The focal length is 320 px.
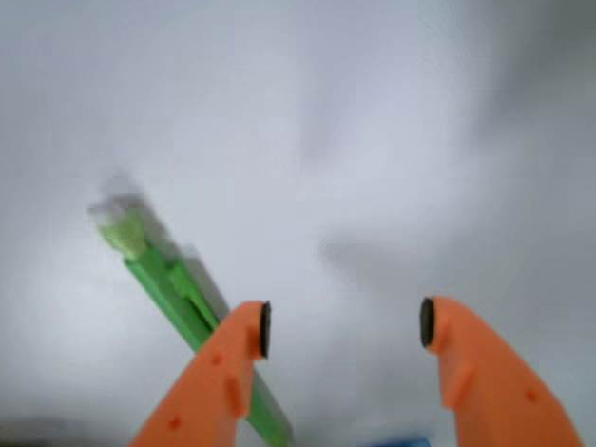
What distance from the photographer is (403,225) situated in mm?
96

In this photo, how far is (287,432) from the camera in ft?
0.491

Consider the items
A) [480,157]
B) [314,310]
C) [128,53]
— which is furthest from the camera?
[314,310]

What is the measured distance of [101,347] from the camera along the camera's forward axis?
104mm

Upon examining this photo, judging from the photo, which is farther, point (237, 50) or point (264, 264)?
point (264, 264)

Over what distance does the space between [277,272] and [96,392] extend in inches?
3.11

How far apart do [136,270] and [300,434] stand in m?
0.121

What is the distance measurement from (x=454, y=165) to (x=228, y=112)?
0.060 meters

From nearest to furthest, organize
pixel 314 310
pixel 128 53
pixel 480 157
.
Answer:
1. pixel 128 53
2. pixel 480 157
3. pixel 314 310

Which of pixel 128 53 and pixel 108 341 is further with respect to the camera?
pixel 108 341

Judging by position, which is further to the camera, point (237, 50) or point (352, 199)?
point (352, 199)

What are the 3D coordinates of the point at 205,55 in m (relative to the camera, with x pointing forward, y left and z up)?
(0.067, 0.019, 0.034)

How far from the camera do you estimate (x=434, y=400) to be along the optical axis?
0.156 metres

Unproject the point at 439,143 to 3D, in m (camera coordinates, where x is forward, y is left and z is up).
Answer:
(0.083, -0.037, 0.021)

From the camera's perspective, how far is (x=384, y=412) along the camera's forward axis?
15.5 centimetres

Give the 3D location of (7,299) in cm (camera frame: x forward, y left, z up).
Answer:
(9.1, 8.1, -2.1)

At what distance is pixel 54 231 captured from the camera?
0.269 feet

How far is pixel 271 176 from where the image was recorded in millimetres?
82

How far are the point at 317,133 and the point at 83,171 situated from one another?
0.055 meters

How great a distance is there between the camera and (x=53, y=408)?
4.55 inches

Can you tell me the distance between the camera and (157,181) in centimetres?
7.9

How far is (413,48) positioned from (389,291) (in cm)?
7.3

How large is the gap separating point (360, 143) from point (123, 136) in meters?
0.055
